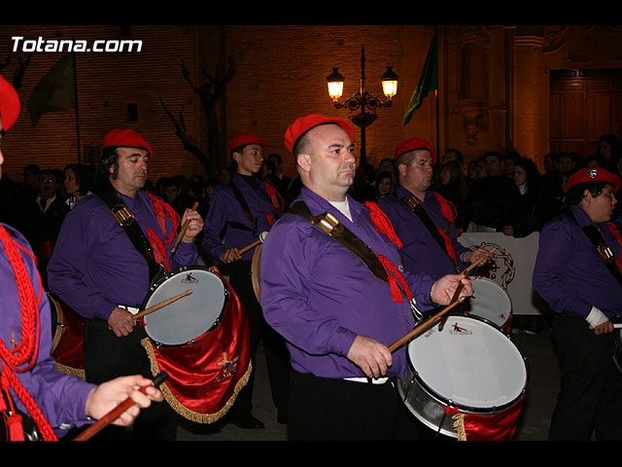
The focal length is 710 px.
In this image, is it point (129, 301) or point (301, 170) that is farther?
point (129, 301)

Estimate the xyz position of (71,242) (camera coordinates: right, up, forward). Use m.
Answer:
(-1.49, -0.06, 4.42)

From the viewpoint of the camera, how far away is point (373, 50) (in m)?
23.5

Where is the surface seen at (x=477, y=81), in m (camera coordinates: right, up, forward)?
(5.20, 4.74, 22.20)

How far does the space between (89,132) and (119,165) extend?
22.9 meters

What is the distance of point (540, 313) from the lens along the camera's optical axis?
9.10 m

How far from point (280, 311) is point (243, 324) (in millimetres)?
1794

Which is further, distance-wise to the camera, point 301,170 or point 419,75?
point 419,75

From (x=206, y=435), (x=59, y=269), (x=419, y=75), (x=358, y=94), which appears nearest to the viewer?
(x=59, y=269)

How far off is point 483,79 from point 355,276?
66.3ft

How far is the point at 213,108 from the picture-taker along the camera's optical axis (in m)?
24.3

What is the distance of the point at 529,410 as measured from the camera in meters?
6.36

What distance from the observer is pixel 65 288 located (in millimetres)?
4355

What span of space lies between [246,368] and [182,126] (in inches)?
827

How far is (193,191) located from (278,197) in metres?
8.16

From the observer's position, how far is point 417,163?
563 cm

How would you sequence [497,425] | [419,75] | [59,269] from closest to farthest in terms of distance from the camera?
1. [497,425]
2. [59,269]
3. [419,75]

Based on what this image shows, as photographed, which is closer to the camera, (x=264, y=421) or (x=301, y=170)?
(x=301, y=170)

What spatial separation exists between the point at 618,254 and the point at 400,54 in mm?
19099

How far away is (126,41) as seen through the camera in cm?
2623

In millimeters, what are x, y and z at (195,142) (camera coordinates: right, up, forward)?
(-4032, 3181, 24938)

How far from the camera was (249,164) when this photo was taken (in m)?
6.66

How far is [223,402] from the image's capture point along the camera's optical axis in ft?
15.5
